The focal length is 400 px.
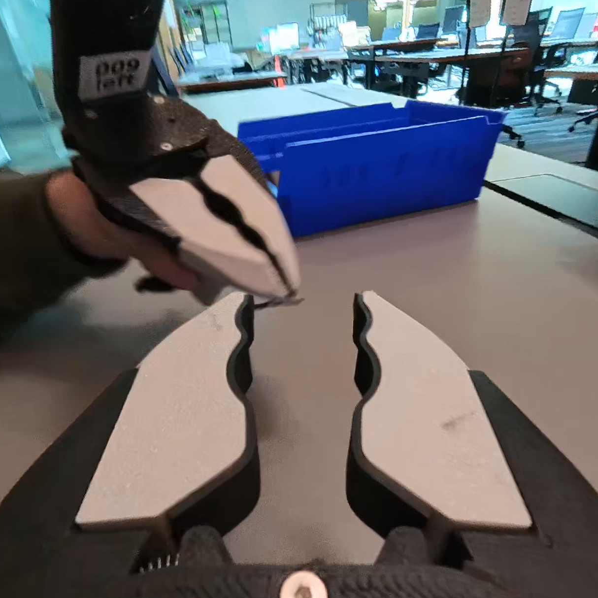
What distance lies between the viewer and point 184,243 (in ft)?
0.621

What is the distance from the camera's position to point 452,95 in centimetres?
466.6

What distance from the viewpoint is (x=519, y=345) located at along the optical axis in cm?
27.4

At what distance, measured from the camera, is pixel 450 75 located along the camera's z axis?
16.113ft

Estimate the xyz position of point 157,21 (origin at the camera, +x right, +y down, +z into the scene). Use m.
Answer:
(-0.068, -0.132, 0.200)

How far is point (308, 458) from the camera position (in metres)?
0.209

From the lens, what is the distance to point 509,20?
2.614 metres

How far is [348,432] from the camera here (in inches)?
8.73

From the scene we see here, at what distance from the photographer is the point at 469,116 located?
1.754 ft

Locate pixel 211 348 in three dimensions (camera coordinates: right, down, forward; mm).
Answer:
(-22, 13, 100)

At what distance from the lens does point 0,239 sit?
0.265 meters

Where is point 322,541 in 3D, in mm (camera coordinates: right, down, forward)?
(11, 109, 171)

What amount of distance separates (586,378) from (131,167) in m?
0.291

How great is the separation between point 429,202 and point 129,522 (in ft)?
1.662
